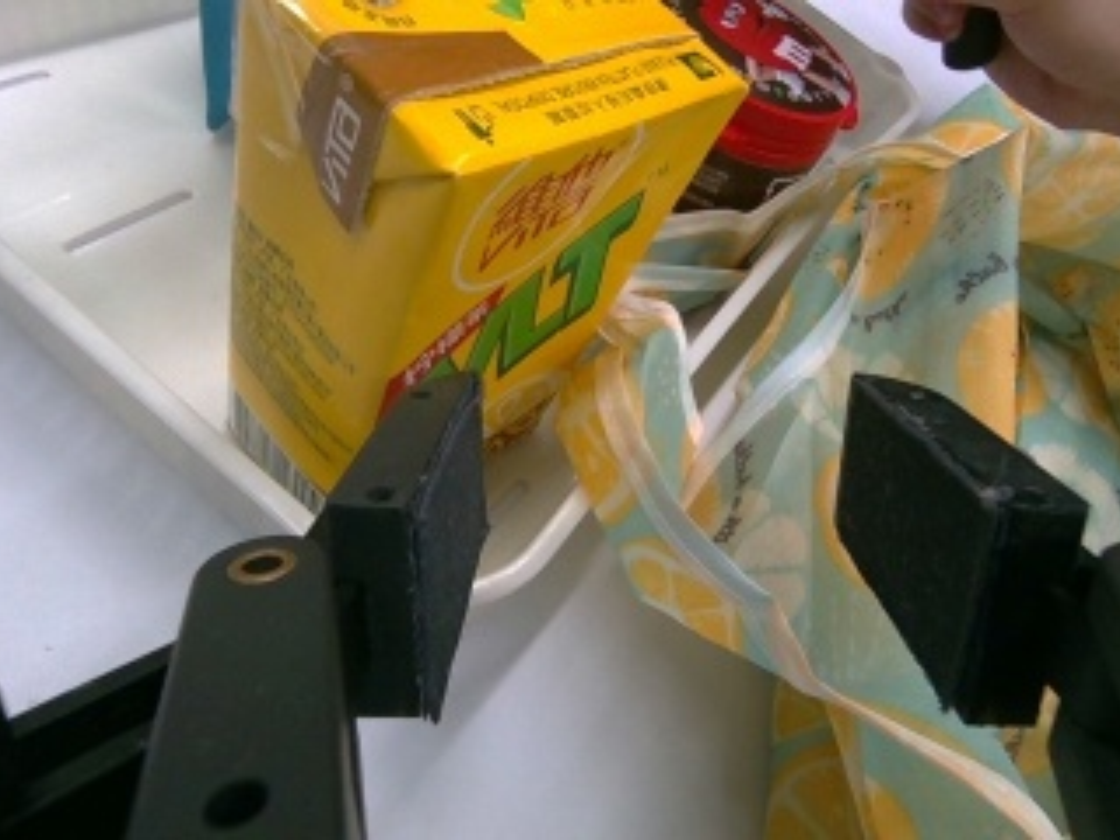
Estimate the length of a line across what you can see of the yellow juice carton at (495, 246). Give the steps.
True span: about 7.3 cm
Edges: (232, 246), (645, 246)
Span in the image = 645 - 232 = 413 px
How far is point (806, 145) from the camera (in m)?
0.209
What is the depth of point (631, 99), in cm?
10.6
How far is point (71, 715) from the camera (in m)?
0.061
